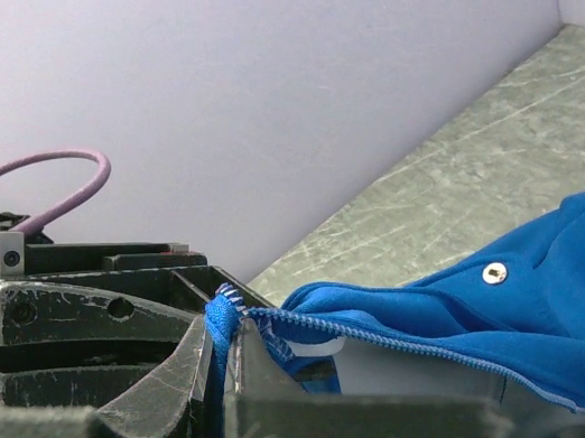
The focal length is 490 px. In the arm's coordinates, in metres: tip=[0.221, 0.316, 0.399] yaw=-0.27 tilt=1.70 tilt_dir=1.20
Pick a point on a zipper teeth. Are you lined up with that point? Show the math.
Zipper teeth: at (300, 319)
Going straight down, the gripper lands: below the picture
Gap right in the picture ≈ 0.008 m
Gap up in the picture ≈ 0.022 m
Picture right, in the arm's axes = (cos(yaw), sin(yaw)) = (cos(-0.27), sin(-0.27)) = (0.964, -0.267)
Picture up, in the arm's axes = (-sin(yaw), cos(yaw)) = (0.267, 0.964)
Move = gap right × picture right + gap up × picture up = 0.008 × (0.964, -0.267) + 0.022 × (0.267, 0.964) = (0.014, 0.019) m
Target = tip + move = (0.221, 0.316) + (0.014, 0.019) = (0.235, 0.335) m
Distance to move = √(0.014² + 0.019²) = 0.024 m
Lined up (within 0.02 m)? 0.024 ≥ 0.02, so no
